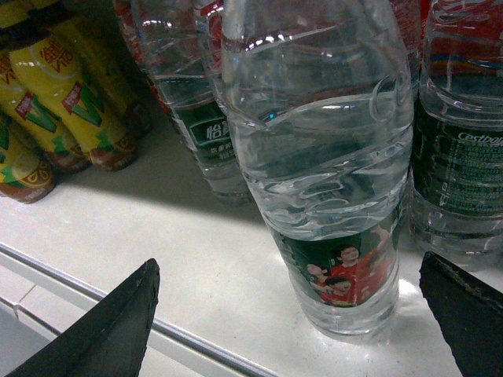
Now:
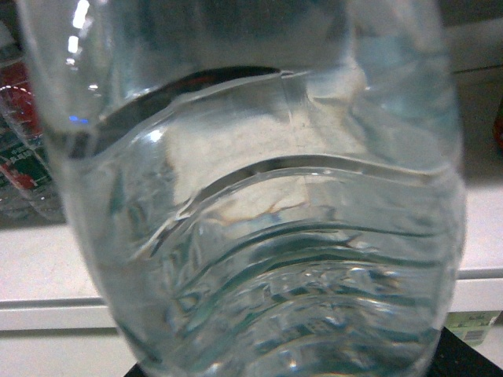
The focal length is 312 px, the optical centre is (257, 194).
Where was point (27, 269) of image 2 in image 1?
[250, 295]
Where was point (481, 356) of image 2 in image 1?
on the gripper
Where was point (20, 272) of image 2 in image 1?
[240, 297]
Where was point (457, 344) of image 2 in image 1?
on the gripper
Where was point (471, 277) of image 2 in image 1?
out of view
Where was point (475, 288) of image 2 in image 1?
out of view
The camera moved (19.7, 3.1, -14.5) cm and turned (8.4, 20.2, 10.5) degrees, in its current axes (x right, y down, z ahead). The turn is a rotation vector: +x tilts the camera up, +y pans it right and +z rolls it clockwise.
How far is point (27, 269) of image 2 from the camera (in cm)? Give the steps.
In image 1: (250, 295)
Lens distortion: small
With the camera's turn undone = (250, 295) rotated by (-8.4, -20.2, -10.5) degrees = (157, 368)
Disparity in x = 157 − 27 = 130 px
Pixels from centre = 157 − 257 = -100 px
Depth = (focal length × move right − pixels from centre × move ahead) / disparity = (312 × 19.7 − (-100) × (-14.5)) / 130 = (6146.4 − 1450) / 130 = 4696.4 / 130 = 36.1 cm
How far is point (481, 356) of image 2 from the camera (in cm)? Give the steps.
In image 1: it moves with the camera, so can't triangulate
Estimated depth ≈ 6.1 cm
